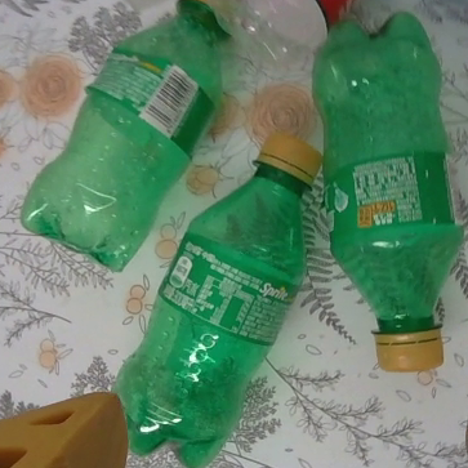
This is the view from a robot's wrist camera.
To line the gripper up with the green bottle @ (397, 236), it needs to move 1.7 in to the right.
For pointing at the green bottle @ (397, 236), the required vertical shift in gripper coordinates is down.
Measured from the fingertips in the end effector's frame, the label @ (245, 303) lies 0.8 in to the left, 2.1 in down and 4.5 in forward.
